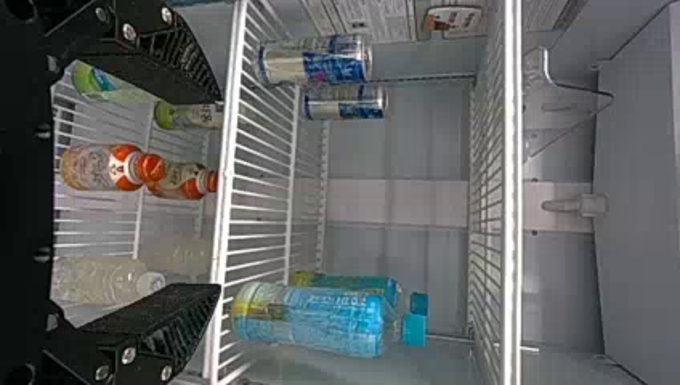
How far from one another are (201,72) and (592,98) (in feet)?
1.172

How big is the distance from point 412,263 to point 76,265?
0.522m

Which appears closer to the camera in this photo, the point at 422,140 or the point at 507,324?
the point at 507,324

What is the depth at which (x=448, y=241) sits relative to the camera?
0.640 metres

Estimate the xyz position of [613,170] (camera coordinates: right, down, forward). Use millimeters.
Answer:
(396, -30, 510)

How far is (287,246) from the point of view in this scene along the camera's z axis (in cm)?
50.6

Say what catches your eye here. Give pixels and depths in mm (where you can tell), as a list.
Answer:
- wire shelves [514,193]
- pale bottle [100,279]: 437 mm

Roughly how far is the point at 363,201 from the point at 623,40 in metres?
0.463

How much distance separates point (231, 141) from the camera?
1.211 feet

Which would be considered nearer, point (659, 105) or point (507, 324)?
point (507, 324)

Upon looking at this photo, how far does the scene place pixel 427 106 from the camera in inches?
26.40

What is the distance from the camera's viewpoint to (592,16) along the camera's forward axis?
17.17 inches

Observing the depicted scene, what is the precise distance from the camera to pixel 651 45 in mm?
435

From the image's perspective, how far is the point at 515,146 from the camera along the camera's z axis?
301 mm

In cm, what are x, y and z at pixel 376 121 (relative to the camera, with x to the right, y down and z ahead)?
(6.1, -13.9, 69.5)

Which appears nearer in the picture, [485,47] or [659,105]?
[659,105]

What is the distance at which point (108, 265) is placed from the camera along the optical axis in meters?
0.448

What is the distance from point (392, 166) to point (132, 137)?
0.481m
